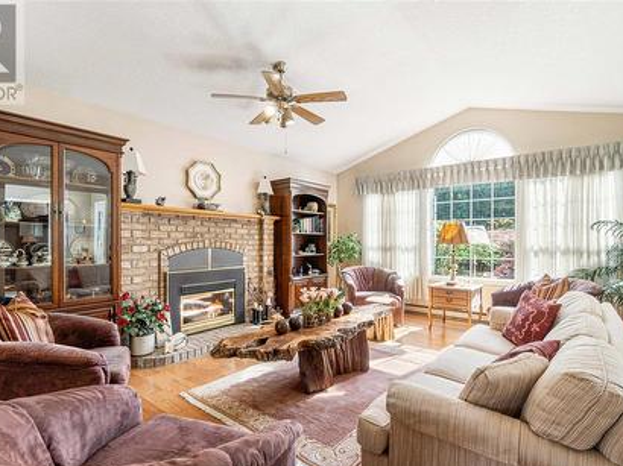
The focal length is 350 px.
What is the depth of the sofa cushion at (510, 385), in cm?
130.8
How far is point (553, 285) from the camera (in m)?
3.309
